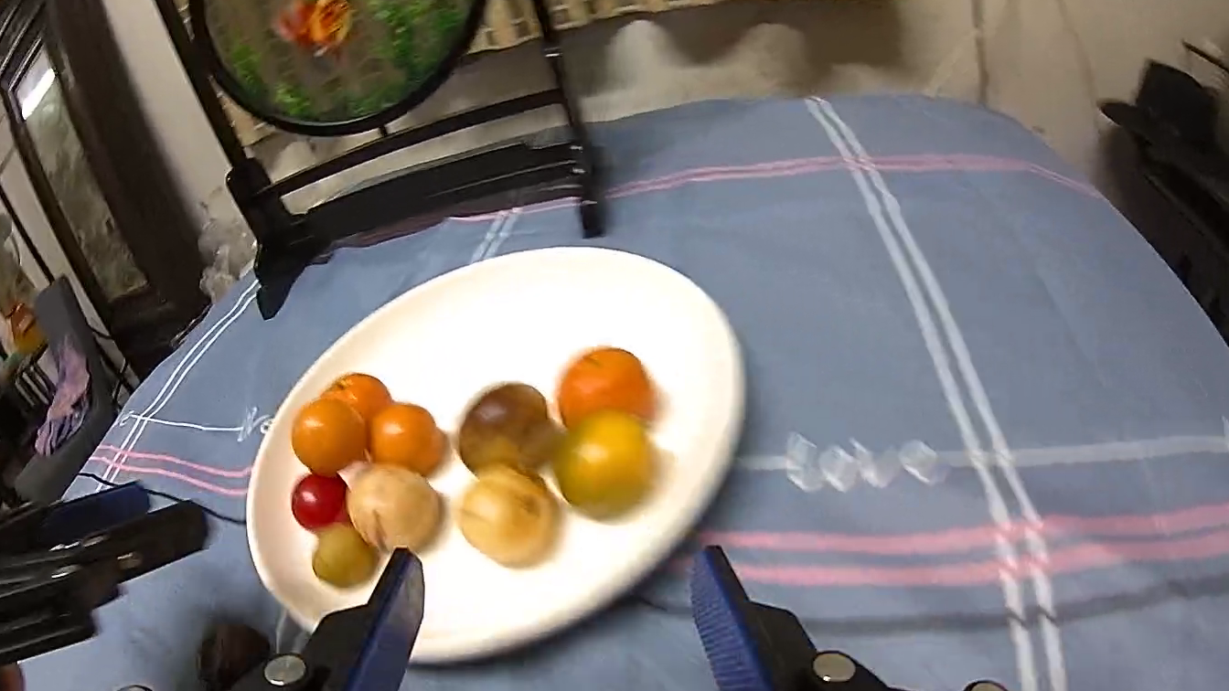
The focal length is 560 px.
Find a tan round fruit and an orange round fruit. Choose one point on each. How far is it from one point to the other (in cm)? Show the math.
Tan round fruit: at (509, 511), depth ≈ 20.5 cm
Orange round fruit: at (605, 378), depth ≈ 23.6 cm
Offset in the image plane ≈ 6.3 cm
Depth offset = 23.6 − 20.5 = 3.1 cm
Total distance = √(offset in the image plane² + depth offset²) = √(6.3² + 3.1²) = 7.0 cm
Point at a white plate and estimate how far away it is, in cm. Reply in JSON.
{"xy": [514, 316], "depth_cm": 33.7}
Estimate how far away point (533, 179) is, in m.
0.464
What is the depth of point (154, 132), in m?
1.154
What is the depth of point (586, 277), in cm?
32.1
